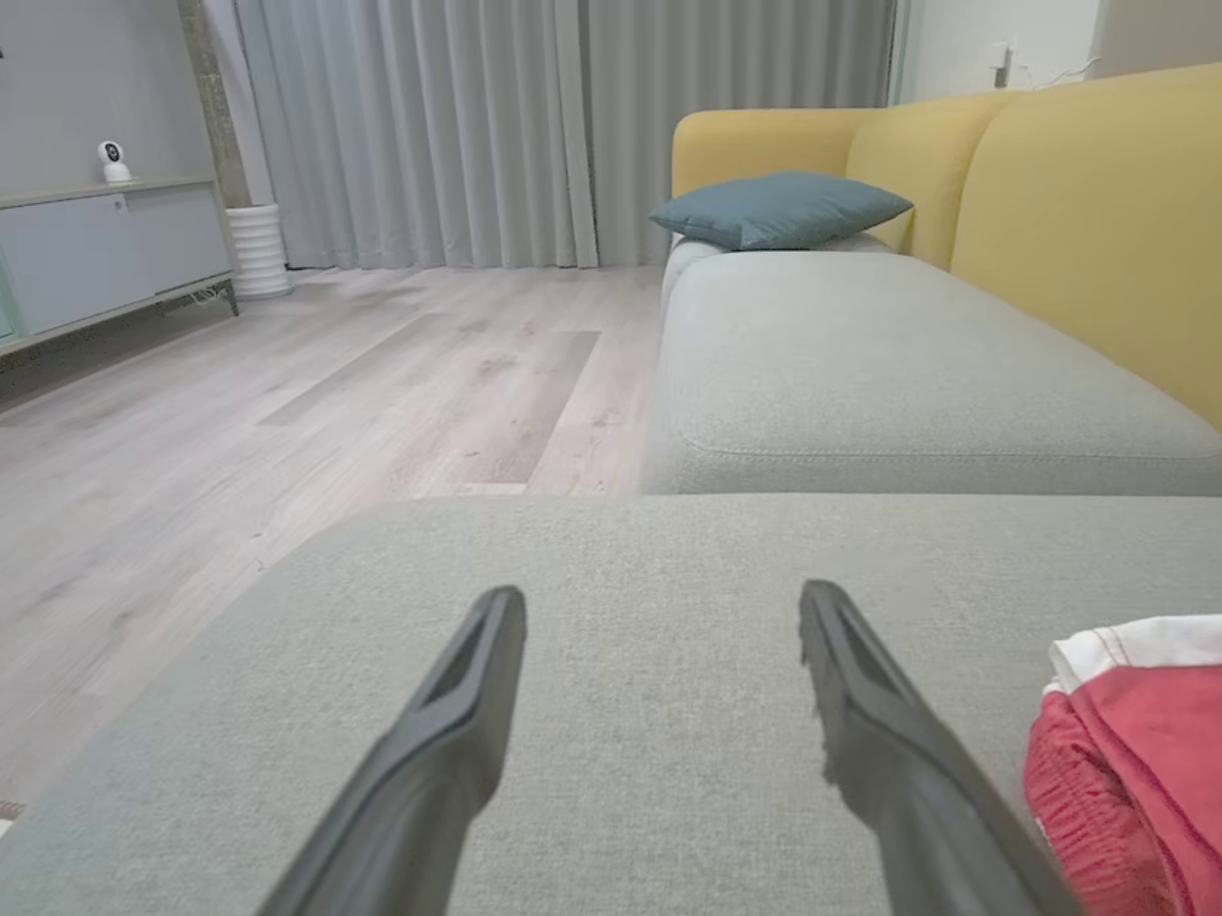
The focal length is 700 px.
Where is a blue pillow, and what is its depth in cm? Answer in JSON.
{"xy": [793, 209], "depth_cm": 160.1}
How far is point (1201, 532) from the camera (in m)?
0.404
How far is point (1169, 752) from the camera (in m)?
0.182
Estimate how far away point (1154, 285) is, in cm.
82.4
